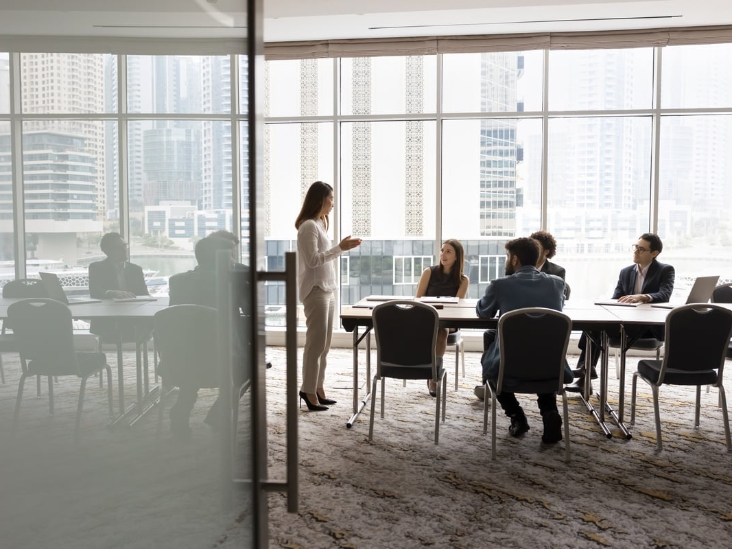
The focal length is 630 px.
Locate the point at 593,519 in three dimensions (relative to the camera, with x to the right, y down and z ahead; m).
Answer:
(1.07, 1.15, 2.97)

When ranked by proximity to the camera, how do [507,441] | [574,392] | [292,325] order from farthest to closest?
[574,392] → [507,441] → [292,325]

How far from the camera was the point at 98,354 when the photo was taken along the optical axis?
1013mm

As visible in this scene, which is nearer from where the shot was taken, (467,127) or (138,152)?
(138,152)

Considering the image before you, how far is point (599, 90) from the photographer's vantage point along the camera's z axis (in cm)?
704

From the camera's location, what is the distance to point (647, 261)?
5256mm

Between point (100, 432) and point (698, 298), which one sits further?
point (698, 298)

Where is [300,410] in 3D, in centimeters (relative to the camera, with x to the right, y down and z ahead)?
(-49, 102, 475)

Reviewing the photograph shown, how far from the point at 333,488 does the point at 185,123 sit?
2.54 meters

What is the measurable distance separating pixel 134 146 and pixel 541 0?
5597mm

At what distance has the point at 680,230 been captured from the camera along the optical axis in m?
7.08

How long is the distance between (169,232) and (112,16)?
0.39 meters

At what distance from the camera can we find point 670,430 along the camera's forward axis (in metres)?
4.32

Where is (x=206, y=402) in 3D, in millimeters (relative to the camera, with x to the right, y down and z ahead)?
(-352, 282, 1404)

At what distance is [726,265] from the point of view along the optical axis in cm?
705

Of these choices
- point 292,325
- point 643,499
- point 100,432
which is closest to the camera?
point 100,432

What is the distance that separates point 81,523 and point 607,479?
3.10 metres

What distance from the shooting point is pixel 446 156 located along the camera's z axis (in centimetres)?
737

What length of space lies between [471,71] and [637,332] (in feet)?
13.3

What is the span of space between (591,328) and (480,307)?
0.74 metres

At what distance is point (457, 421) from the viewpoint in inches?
178

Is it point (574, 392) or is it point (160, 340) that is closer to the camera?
point (160, 340)

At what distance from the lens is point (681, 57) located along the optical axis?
22.6ft
